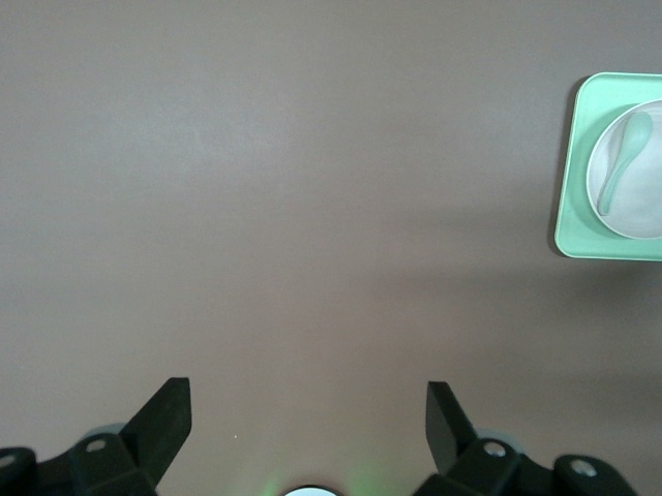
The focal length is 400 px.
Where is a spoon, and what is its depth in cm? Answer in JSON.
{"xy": [637, 131], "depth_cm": 56.4}
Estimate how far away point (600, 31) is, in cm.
55.6
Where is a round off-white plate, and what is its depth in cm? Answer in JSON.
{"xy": [633, 217], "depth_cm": 59.7}
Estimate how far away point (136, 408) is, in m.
0.67
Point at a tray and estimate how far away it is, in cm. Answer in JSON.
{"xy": [607, 93], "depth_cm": 56.6}
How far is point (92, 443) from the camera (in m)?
0.10
